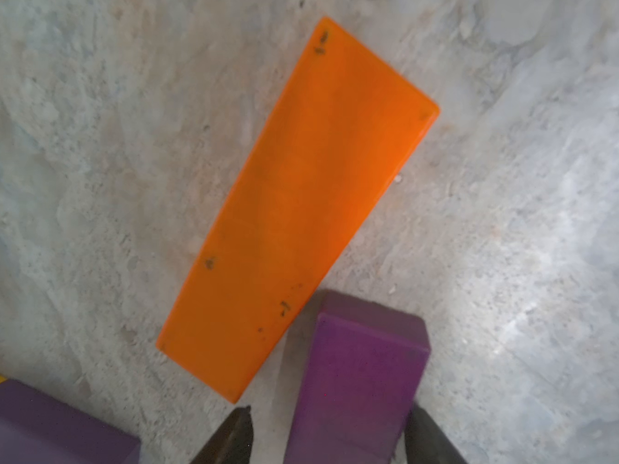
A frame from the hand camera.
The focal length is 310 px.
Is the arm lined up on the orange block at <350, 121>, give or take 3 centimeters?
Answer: no
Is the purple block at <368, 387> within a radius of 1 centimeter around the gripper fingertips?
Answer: no
